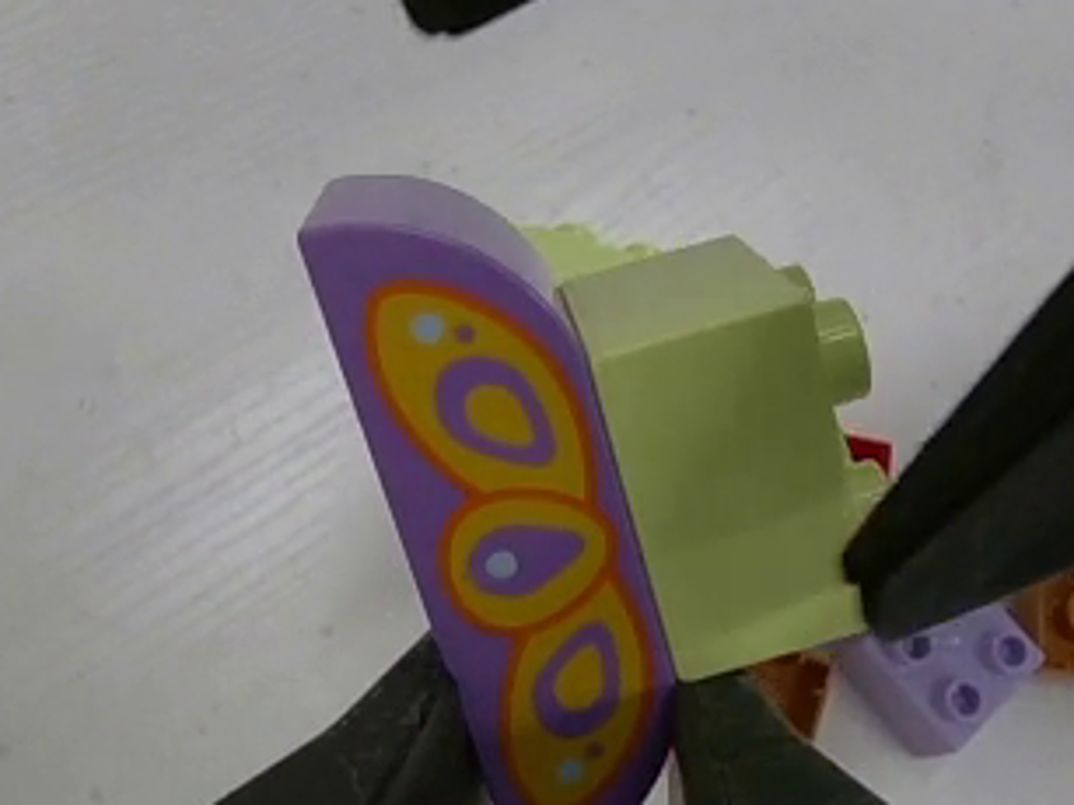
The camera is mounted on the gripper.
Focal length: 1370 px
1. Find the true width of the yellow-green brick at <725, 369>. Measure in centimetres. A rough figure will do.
Around 2 centimetres across.
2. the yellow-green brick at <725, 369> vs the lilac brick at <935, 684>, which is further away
Farther: the lilac brick
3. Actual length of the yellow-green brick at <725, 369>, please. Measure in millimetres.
I'd put the yellow-green brick at <725, 369> at 41 millimetres.
